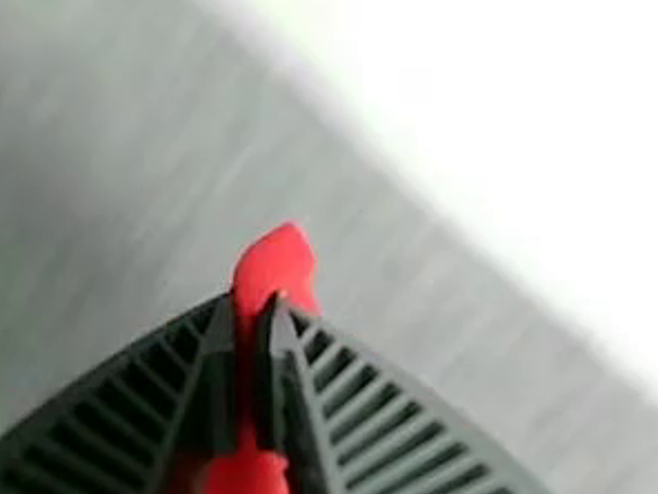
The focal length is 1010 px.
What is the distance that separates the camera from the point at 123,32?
12.90 inches

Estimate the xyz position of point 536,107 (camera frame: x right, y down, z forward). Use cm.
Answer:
(7.0, -4.7, 34.2)

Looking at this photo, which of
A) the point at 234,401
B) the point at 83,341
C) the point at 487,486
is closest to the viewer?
the point at 487,486

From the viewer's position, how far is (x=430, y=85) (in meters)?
0.350

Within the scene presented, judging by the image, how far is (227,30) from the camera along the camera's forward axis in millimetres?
343

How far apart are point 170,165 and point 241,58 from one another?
48 millimetres

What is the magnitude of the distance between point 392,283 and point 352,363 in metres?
0.219

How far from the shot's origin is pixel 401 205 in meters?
0.350

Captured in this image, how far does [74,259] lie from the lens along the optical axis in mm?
300

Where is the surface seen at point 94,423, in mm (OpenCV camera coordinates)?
(-25, 19, 108)

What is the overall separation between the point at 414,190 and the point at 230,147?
67 millimetres

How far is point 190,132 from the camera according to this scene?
1.076 feet

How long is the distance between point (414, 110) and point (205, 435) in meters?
0.248

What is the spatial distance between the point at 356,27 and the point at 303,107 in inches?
1.34

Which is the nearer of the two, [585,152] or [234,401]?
[234,401]

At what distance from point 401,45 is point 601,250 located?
0.334 feet

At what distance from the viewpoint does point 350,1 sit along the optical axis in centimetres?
34.3

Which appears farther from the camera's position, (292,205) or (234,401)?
(292,205)

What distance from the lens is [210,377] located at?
0.405 feet

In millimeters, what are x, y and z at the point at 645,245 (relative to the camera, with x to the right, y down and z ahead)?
(110, -1, 360)

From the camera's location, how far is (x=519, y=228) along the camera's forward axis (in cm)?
36.5

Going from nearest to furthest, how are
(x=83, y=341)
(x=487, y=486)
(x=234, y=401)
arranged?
1. (x=487, y=486)
2. (x=234, y=401)
3. (x=83, y=341)
